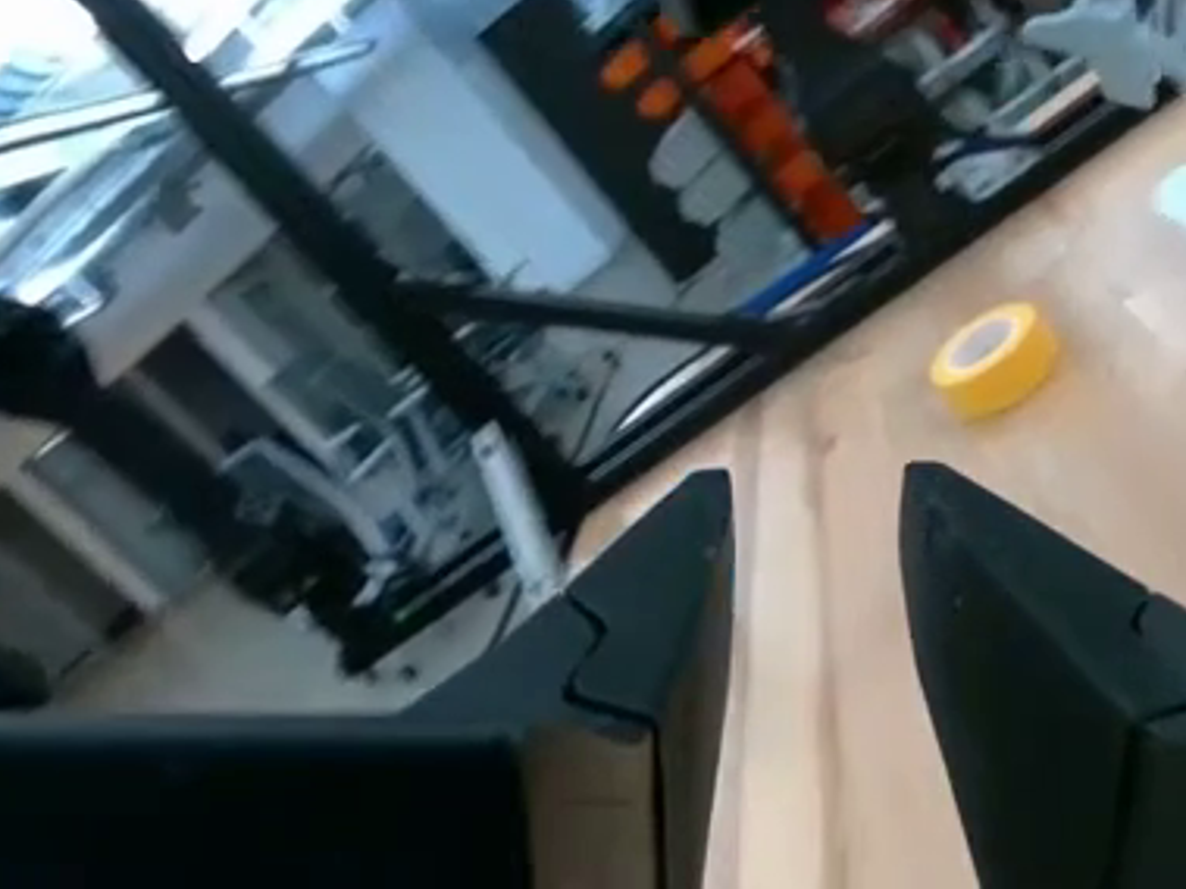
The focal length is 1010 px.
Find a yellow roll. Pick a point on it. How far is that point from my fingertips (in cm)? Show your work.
Where the fingertips would meet: pixel (811, 502), depth: about 10.9 cm
Yellow roll: pixel (993, 361), depth: about 49.2 cm
Forward = object depth - fingertip depth = 49.2 - 10.9 = 38.3 cm
Right of the fingertips: about 12.6 cm
Down from the fingertips: about -0.4 cm
Distance = sqrt(forward^2 + right^2 + down^2) = sqrt(38.3^2 + 12.6^2 + (-0.4)^2) = 40.3 cm
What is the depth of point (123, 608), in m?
4.20
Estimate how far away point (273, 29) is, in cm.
416.2
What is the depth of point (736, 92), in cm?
266.4
